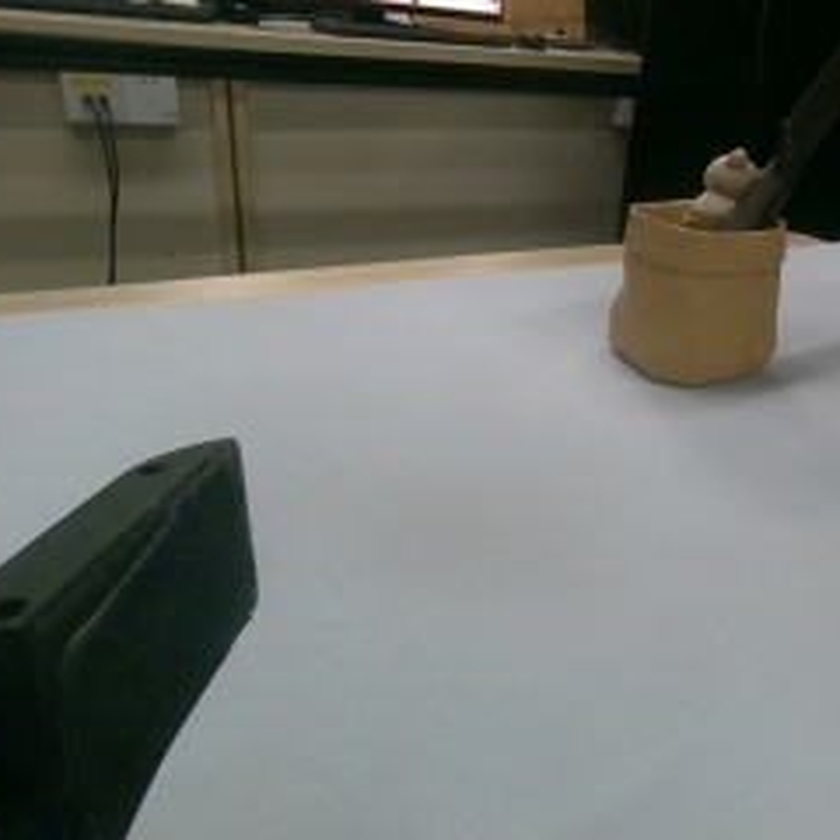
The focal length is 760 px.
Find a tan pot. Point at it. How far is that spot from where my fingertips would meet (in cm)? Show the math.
Where the fingertips would meet: pixel (590, 471), depth ≈ 11.4 cm
Tan pot: pixel (691, 323), depth ≈ 35.6 cm
Ahead = object depth - fingertip depth = 35.6 - 11.4 = 24.2 cm
Right of the fingertips ≈ 6.8 cm
Down from the fingertips ≈ -5.3 cm
Straight-line distance = √(ahead² + right² + down²) = √(24.2² + 6.8² + (-5.3)²) = 25.7 cm
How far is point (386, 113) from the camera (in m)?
1.486
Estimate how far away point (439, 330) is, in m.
0.402
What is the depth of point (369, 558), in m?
0.241
